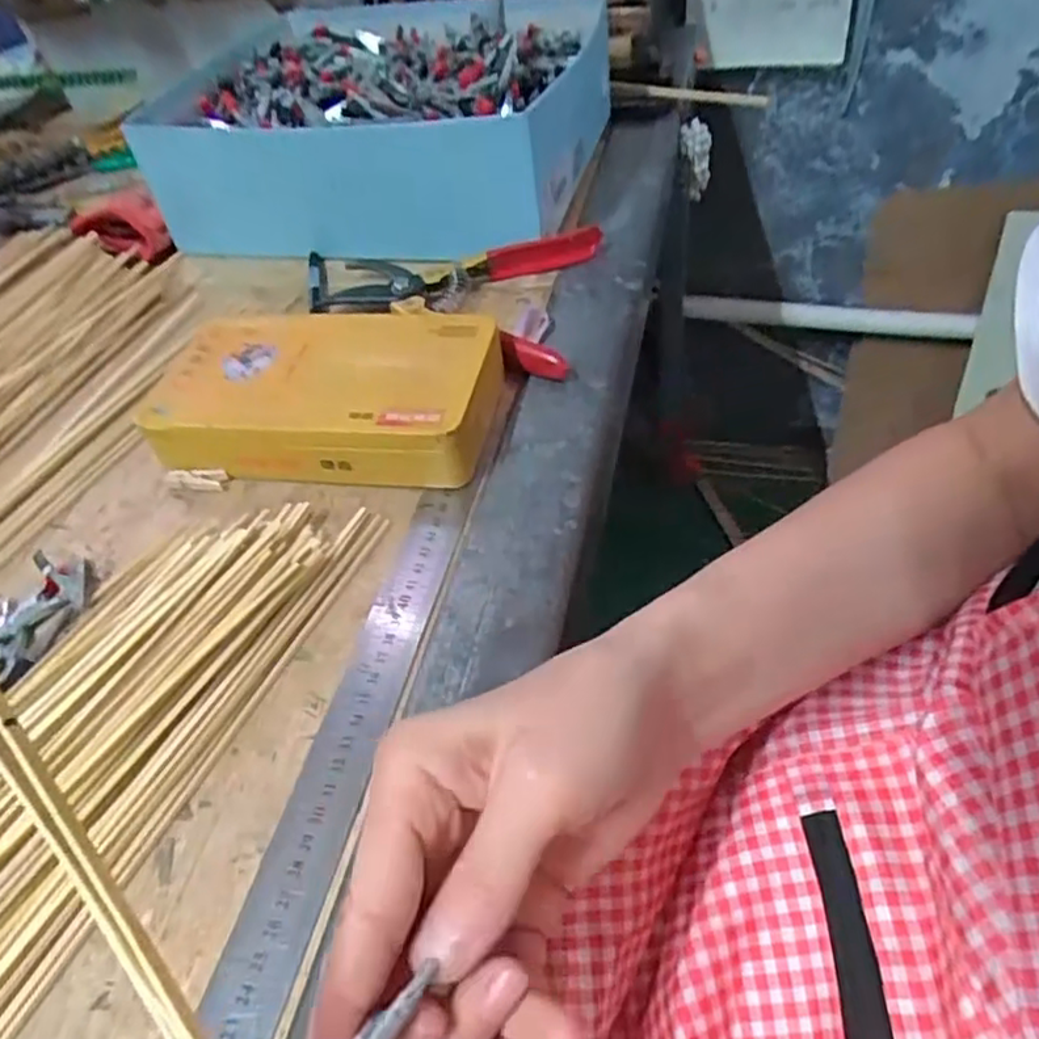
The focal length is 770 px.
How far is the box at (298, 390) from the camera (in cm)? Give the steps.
Edges: (145, 397), (497, 413)
Actual span across the line of sight ≈ 19.7 cm
Span in pixels = √((497 - 145)² + (413 - 397)²) = 352 px
Depth = focal length · actual span / span in pixels = 770 · 19.7 / 352 = 43.1 cm
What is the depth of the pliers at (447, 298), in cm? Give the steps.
Edges: (309, 276), (602, 246)
Actual span across the line of sight ≈ 19.2 cm
Span in pixels = √((602 - 309)² + (276 - 246)²) = 295 px
Depth = focal length · actual span / span in pixels = 770 · 19.2 / 295 = 50.1 cm
